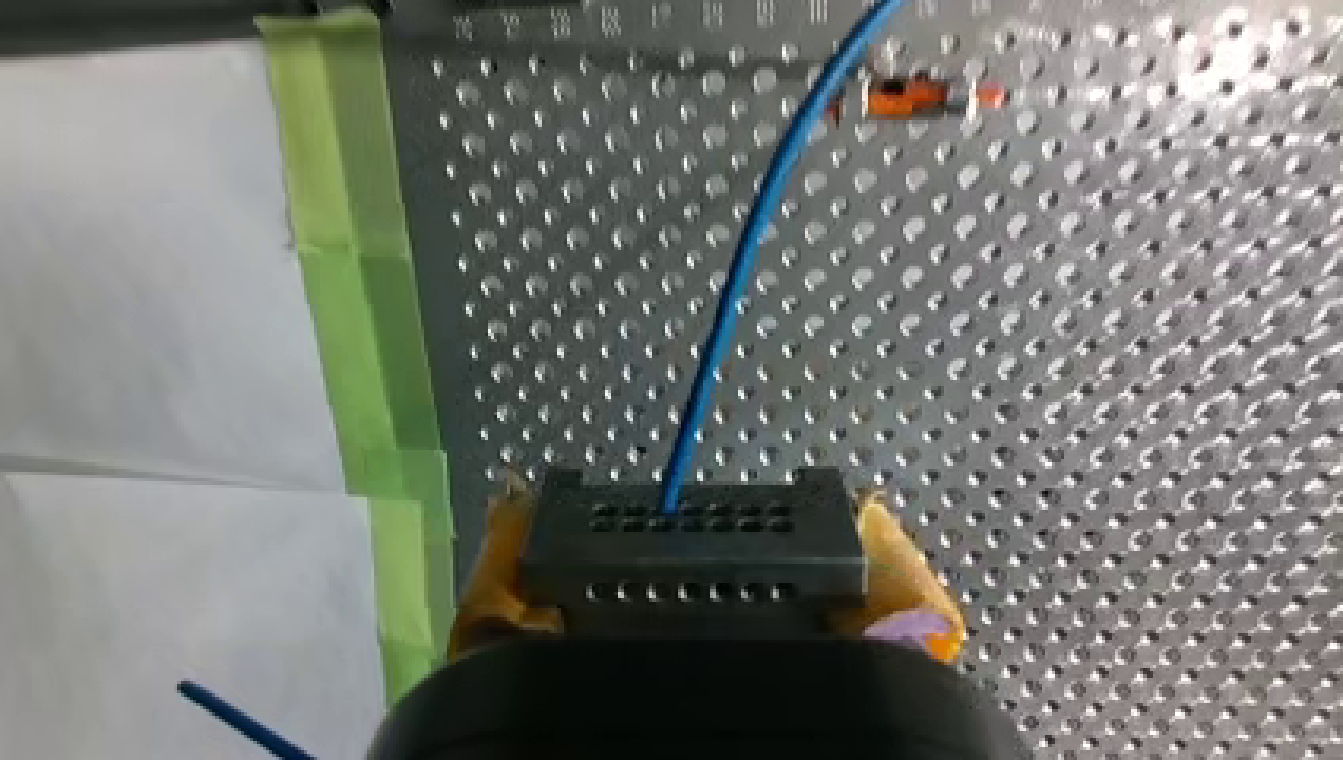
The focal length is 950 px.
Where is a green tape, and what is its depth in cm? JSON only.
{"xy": [324, 52], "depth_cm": 39.1}
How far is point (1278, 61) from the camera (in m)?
0.350
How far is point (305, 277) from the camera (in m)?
0.425
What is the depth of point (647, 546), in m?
0.118
